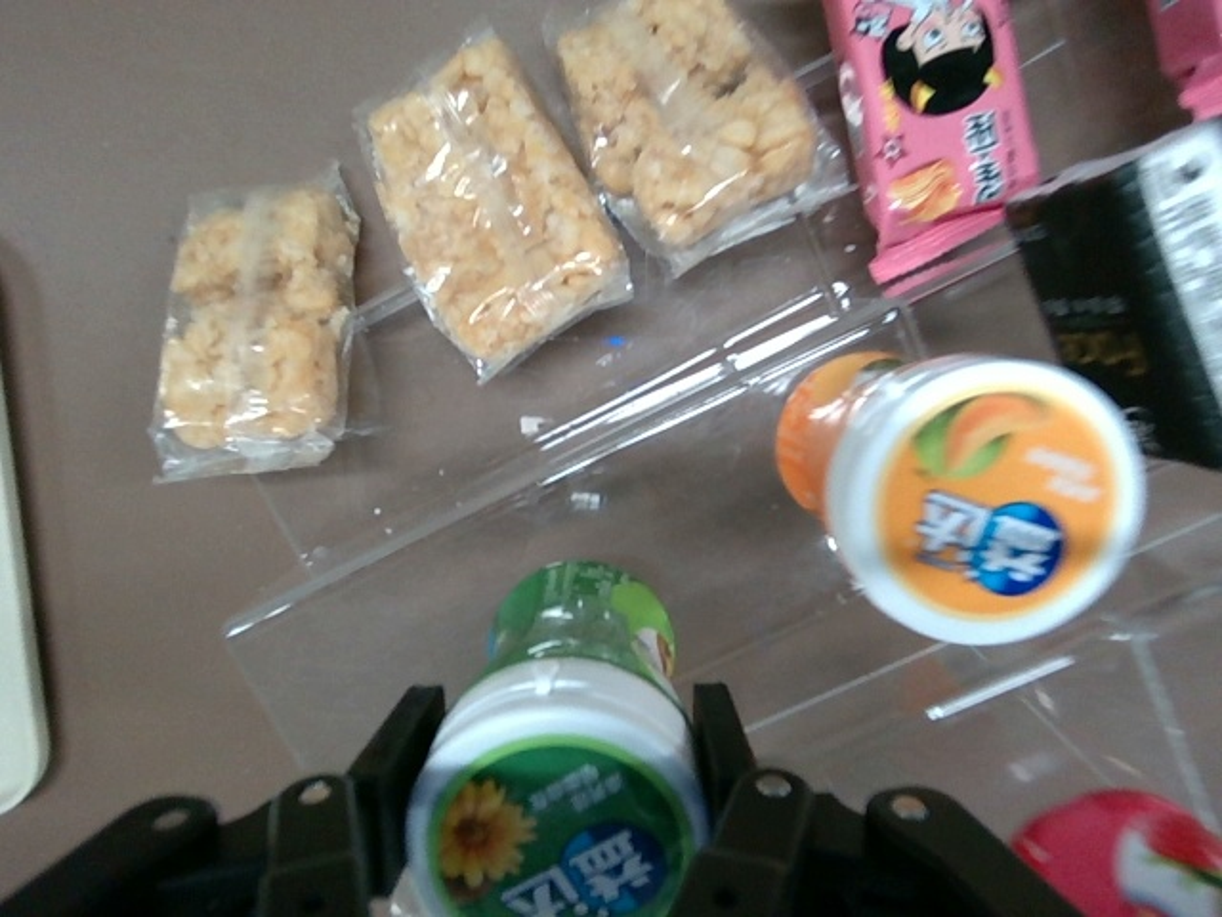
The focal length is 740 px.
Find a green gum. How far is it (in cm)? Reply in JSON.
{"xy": [562, 784], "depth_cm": 12.2}
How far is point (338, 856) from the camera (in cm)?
8.6
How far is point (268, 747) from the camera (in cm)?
33.4
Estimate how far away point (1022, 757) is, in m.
0.191
